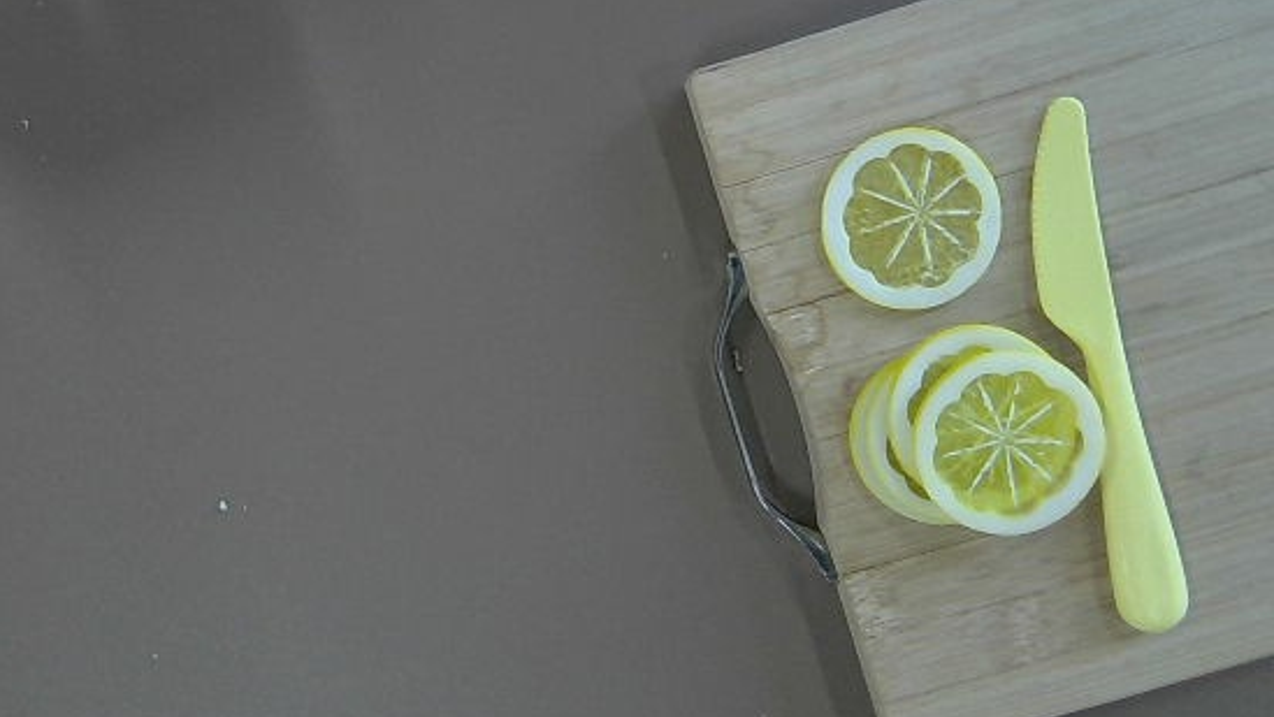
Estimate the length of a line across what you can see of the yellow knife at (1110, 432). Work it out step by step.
Real span ≈ 16.4 cm
Endpoints: (1044, 123), (1153, 628)
Apparent span = √((1153 - 1044)² + (628 - 123)²) = 517 px
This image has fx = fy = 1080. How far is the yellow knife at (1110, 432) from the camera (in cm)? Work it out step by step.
Distance from the camera = focal length × real span / apparent span = 1080 × 16.4 / 517 = 34.3 cm
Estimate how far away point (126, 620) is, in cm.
37.8
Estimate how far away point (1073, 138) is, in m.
0.349
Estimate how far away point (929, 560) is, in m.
0.350
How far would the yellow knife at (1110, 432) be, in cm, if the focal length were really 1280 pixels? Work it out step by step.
Distance from the camera = focal length × real span / apparent span = 1280 × 16.4 / 517 = 40.6 cm
